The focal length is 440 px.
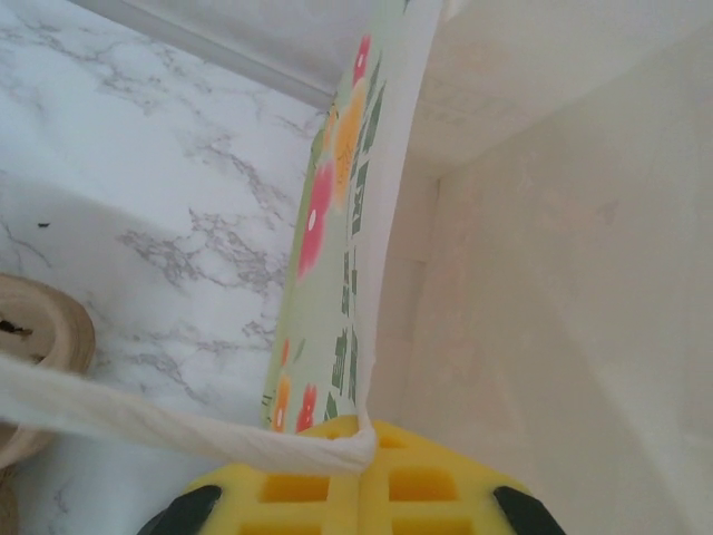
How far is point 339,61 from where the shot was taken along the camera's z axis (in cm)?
36.1

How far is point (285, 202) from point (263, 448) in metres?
0.310

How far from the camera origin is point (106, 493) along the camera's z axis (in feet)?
0.970

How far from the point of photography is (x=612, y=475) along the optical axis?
0.191 m

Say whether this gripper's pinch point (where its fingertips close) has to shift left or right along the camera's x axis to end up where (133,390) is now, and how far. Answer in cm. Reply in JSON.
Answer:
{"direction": "left", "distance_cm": 16.0}

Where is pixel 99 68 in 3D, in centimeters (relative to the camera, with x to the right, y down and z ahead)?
(-21.0, -16.5, 35.5)

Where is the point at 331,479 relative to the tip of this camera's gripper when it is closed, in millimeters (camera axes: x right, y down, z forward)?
(-4, -4, -26)

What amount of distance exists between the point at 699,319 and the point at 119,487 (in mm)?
349

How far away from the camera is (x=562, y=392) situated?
0.225m

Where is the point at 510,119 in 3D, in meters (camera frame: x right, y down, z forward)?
(0.093, -0.091, 0.263)

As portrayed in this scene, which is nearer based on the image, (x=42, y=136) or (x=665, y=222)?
(x=665, y=222)

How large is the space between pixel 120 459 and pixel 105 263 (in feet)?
0.461

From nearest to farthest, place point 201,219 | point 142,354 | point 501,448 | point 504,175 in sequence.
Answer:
point 501,448 < point 504,175 < point 142,354 < point 201,219

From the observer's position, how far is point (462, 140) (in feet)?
0.963

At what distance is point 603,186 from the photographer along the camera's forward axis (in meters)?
0.223

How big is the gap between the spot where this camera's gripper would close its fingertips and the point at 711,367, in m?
0.157

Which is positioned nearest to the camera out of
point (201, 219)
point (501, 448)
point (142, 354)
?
point (501, 448)

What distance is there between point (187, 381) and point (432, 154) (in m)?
0.243

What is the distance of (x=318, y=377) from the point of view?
0.154m

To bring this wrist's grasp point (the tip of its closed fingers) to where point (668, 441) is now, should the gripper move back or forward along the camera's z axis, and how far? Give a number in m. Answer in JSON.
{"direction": "forward", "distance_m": 0.084}

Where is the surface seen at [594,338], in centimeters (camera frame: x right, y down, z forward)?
(11.8, 3.3, 21.5)

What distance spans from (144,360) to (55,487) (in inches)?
3.80

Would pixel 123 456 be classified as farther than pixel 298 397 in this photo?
Yes

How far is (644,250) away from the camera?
0.199 m

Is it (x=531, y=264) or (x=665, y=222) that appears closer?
(x=665, y=222)

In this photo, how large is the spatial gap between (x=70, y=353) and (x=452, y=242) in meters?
0.255

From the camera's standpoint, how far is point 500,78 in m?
0.229
